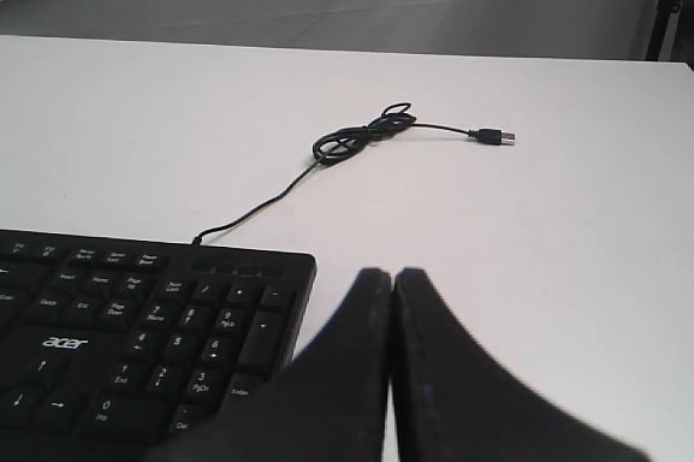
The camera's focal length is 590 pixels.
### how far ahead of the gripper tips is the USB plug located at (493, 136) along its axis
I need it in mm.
Around 404 mm to go.

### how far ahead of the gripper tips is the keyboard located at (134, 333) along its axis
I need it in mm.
Around 157 mm to go.

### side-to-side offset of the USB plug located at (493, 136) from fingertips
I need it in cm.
It's 10.1 cm right.

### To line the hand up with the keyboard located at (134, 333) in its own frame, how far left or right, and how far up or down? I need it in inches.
To line the gripper up with the keyboard located at (134, 333) in its own frame, it should move 5.0 in left and 4.2 in down.

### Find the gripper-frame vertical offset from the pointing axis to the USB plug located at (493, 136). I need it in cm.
The up/down move of the end effector in its own frame that lines it up with the USB plug located at (493, 136) is 7.8 cm down.

